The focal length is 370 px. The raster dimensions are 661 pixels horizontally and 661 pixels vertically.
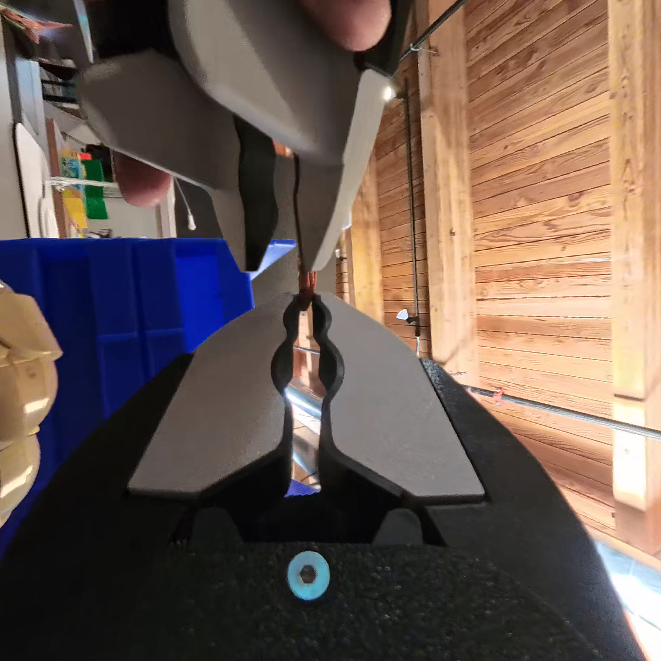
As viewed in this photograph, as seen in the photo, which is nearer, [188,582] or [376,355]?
[188,582]

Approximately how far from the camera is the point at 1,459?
7.9cm

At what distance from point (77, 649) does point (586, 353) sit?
2842 millimetres

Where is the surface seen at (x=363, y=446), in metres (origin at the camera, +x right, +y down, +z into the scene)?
(0.006, 0.023, 0.074)

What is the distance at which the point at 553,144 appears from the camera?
7.892ft

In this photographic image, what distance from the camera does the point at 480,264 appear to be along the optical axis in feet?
9.80

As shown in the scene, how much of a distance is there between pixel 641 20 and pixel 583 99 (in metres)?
0.56

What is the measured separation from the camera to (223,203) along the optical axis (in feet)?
0.42

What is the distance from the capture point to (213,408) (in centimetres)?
7.8

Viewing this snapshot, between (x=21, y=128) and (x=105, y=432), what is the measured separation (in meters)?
0.49

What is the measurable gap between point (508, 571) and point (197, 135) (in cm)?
13.4

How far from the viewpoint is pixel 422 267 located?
11.717ft

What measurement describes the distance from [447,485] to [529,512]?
0.01 metres

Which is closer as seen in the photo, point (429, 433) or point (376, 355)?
point (429, 433)

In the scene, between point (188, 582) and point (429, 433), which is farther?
point (429, 433)

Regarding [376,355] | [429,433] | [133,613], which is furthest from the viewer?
[376,355]

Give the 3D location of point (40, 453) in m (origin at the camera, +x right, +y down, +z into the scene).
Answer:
(-0.160, 0.067, 0.193)

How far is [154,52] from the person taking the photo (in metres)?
0.10

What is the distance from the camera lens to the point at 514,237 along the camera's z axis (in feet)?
8.88

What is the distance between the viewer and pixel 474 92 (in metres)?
2.84

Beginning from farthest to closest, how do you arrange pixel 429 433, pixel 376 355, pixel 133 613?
pixel 376 355 → pixel 429 433 → pixel 133 613

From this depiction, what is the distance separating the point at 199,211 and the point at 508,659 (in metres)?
0.62

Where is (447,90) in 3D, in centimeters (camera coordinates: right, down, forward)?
(88.2, -184.5, 281.1)
